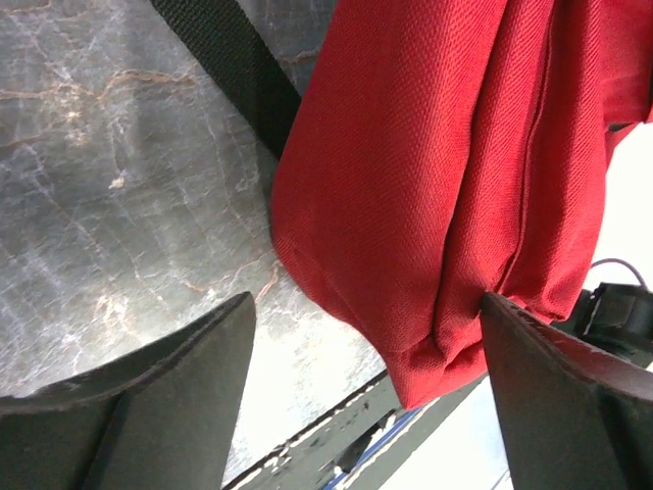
1. Tell me: the spot at [529, 138] or the spot at [159, 230], which is nearer the camera?
[A] the spot at [159, 230]
[B] the spot at [529, 138]
[B] the spot at [529, 138]
2. distance camera the spot at [622, 340]
[A] 41.7 cm
[B] 87.1 cm
[C] 9.5 cm
[D] 19.9 cm
[A] 41.7 cm
3. Estimate the extra distance from the camera to the spot at [318, 362] compared with the spot at [120, 173].
[A] 5.1 cm
[B] 10.6 cm
[C] 15.2 cm
[D] 7.3 cm
[B] 10.6 cm
4. Tell me: the spot at [616, 232] or the spot at [411, 99], which is nearer the camera?
[A] the spot at [411, 99]
[B] the spot at [616, 232]
[A] the spot at [411, 99]
5. I'm wondering how far the spot at [411, 99] is from the spot at [616, 232].
[A] 76.2 cm
[B] 37.5 cm
[A] 76.2 cm
